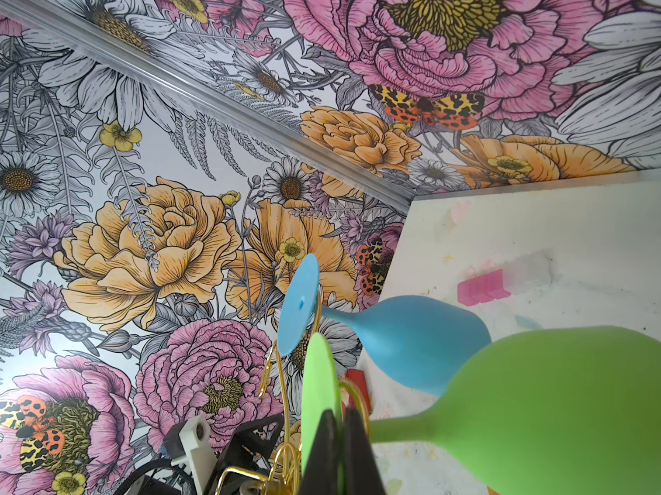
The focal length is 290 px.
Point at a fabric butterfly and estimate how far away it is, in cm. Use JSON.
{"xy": [21, 415], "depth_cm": 59.6}
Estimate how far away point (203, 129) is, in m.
0.644
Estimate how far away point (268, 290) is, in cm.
73.2
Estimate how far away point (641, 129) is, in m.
0.307
